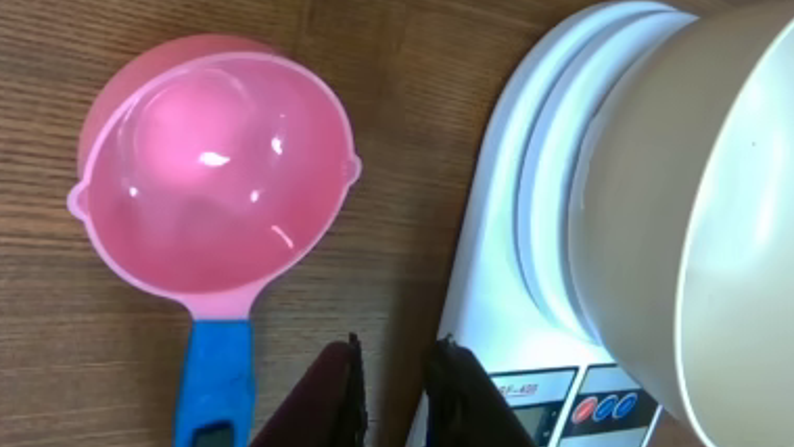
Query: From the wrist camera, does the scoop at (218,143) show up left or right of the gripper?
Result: Left
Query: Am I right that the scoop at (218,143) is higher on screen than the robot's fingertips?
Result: Yes
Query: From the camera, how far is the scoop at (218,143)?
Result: Approximately 20.6 centimetres
